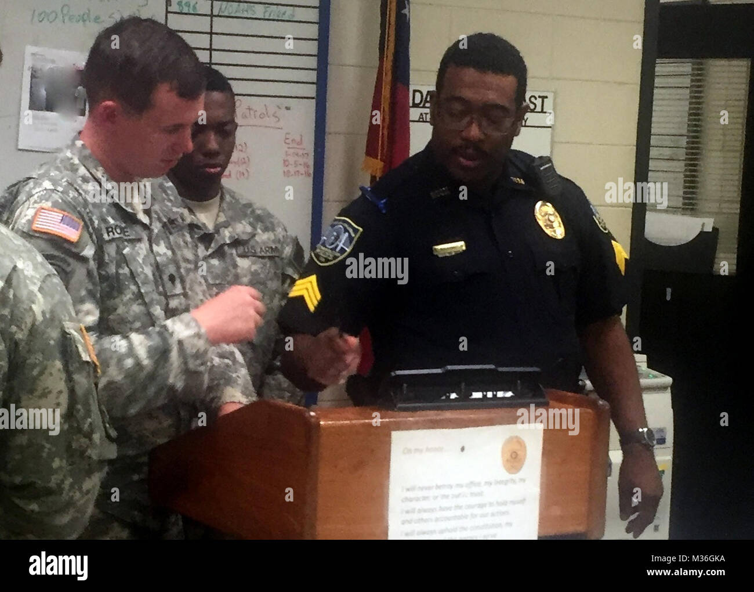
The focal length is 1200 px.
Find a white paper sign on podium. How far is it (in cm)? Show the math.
Location: (464, 483)
Edges: (389, 489), (540, 476)
Span in the image = √((540 - 389)² + (489 - 476)²) = 152 px
Real span ≈ 22.4 cm
Distance = focal length × real span / span in the image = 1200 × 22.4 / 152 = 176.8 cm
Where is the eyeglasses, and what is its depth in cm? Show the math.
Location: (482, 115)
Edges: (437, 109), (513, 125)
Span in the image = √((513 - 437)² + (125 - 109)²) = 78 px
Real span ≈ 13.6 cm
Distance = focal length × real span / span in the image = 1200 × 13.6 / 78 = 209.2 cm
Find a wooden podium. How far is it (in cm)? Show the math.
Location: (356, 470)
Edges: (149, 473), (605, 462)
Span in the image = √((605 - 149)² + (473 - 462)²) = 456 px
Real span ≈ 66.9 cm
Distance = focal length × real span / span in the image = 1200 × 66.9 / 456 = 176.1 cm
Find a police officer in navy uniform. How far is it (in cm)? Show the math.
Location: (475, 267)
Edges: (396, 169), (660, 497)
Span in the image = √((660 - 396)² + (497 - 169)²) = 421 px
Real span ≈ 73.8 cm
Distance = focal length × real span / span in the image = 1200 × 73.8 / 421 = 210.4 cm
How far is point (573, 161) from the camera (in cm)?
236.3
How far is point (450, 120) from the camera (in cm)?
211.7
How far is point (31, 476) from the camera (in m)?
1.867
